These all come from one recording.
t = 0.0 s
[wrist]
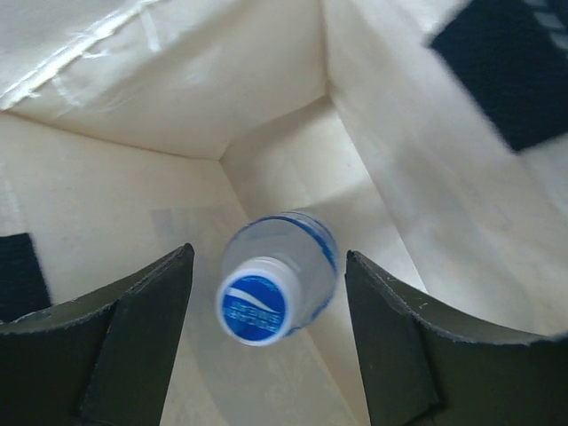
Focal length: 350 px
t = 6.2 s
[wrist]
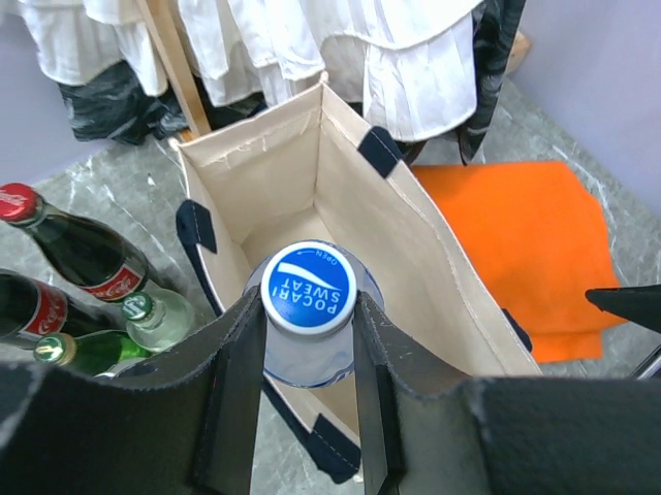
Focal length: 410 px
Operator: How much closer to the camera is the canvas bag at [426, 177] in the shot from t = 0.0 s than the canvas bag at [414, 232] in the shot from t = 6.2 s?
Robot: 7.1 inches.
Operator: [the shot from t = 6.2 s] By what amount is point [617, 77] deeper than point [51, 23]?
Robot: 8.3 inches.
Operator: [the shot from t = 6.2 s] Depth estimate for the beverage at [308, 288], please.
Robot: 4.8 inches.
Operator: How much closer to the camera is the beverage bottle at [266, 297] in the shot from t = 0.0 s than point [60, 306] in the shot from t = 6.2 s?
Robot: 10.2 inches.
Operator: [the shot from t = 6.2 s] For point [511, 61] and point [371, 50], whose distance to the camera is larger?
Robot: Point [511, 61].
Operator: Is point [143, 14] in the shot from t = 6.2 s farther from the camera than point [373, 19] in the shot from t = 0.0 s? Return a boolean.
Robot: True
